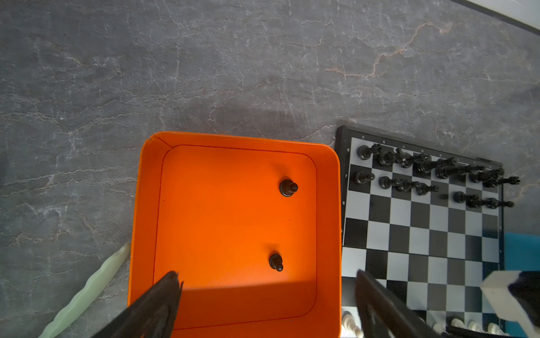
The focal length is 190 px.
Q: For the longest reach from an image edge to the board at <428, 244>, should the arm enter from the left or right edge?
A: Left
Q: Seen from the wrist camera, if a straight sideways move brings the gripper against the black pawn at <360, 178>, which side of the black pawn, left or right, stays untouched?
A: Right
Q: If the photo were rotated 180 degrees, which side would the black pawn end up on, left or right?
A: Left
